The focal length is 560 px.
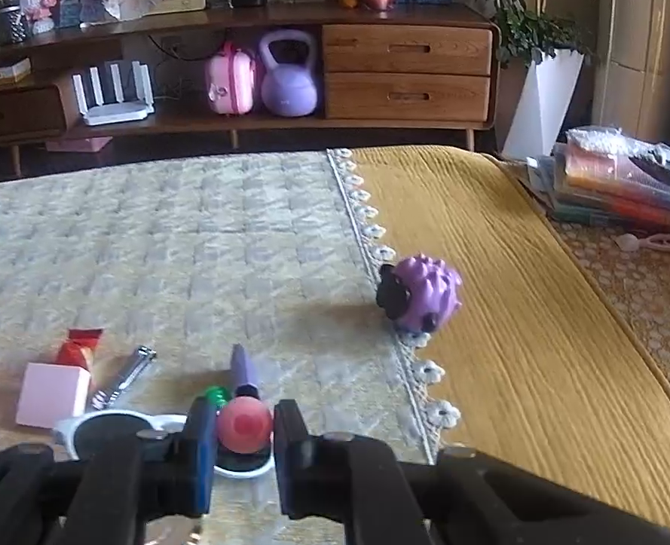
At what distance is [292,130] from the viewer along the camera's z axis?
1.799 meters

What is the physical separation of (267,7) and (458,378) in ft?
5.285

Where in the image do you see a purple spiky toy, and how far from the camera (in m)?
(420,292), 0.359 m

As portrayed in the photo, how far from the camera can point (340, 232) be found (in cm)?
49.2

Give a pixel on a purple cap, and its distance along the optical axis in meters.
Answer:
[243, 368], 0.322 meters

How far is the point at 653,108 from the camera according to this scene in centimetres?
149.0

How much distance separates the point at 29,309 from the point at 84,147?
5.517ft

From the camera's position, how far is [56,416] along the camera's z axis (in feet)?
0.983

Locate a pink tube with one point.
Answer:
(244,425)

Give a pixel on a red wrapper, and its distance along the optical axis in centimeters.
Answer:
(78, 347), 33.5 centimeters

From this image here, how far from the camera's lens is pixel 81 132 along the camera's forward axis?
1.669m

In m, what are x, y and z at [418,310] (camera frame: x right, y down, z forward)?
(0.054, 0.024, 0.360)

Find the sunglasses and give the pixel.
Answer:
[123,426]

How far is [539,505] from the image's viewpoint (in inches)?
2.97

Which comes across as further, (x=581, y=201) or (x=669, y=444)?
(x=581, y=201)

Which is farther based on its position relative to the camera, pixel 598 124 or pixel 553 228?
pixel 598 124

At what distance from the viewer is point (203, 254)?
0.462 metres

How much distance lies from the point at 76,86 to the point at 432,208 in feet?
5.111

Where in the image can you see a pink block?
(52, 405)

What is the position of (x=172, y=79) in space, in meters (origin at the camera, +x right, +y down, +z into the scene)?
(-0.560, -0.689, 1.853)

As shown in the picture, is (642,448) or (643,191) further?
(643,191)

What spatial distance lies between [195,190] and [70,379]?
0.295 m

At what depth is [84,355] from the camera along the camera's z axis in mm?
335
